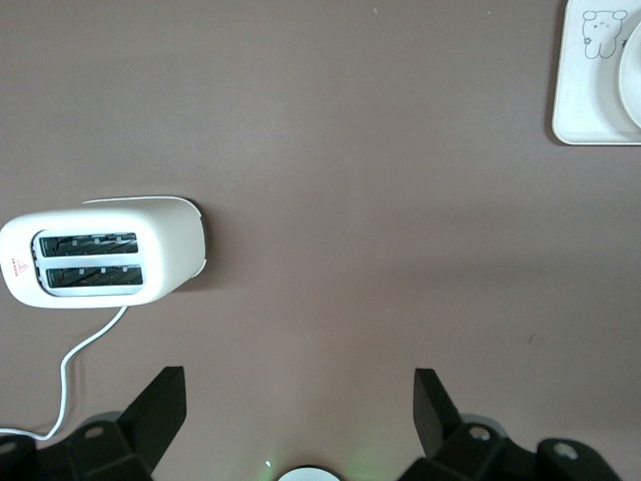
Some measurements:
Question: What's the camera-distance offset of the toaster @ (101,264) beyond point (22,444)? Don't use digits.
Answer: sixteen inches

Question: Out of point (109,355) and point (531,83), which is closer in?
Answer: point (531,83)

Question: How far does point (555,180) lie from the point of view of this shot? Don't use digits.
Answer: twenty-four inches

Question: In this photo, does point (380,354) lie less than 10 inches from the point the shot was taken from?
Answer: no

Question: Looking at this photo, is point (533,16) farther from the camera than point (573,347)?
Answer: no

